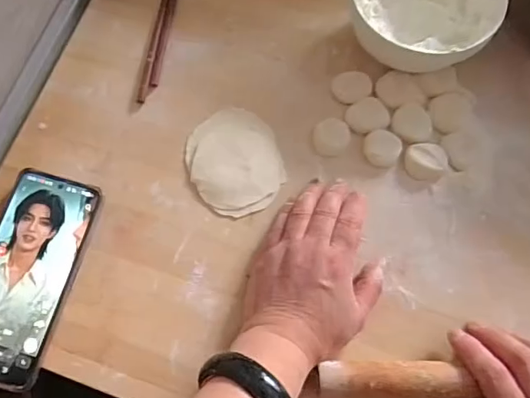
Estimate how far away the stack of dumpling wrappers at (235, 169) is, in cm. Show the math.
Edge pixels: (235, 107), (235, 218)
Actual span ~ 9.5 cm
Span in pixels = 218 - 107 = 111 px
Focal length ~ 490 px
Distance = focal length * actual span / span in pixels = 490 * 9.5 / 111 = 41.9 cm
